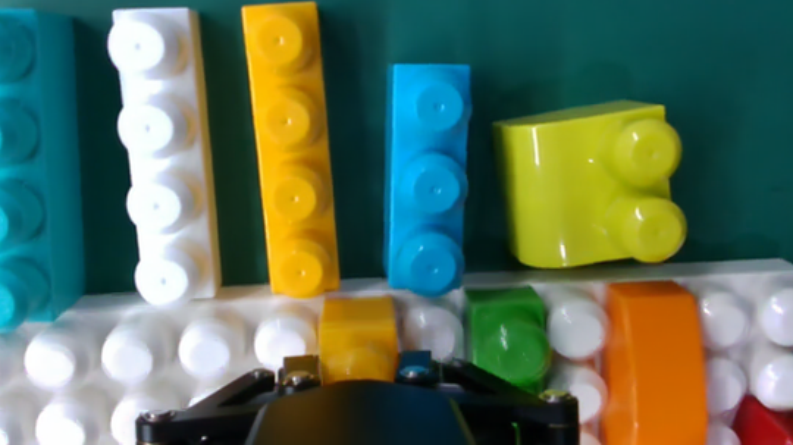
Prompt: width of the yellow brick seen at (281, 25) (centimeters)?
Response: 3.0 centimeters

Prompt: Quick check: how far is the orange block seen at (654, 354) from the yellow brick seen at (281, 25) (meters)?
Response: 0.205 meters

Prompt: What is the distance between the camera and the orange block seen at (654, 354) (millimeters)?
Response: 279 millimeters

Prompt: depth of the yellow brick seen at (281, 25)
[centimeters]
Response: 26.2 centimeters

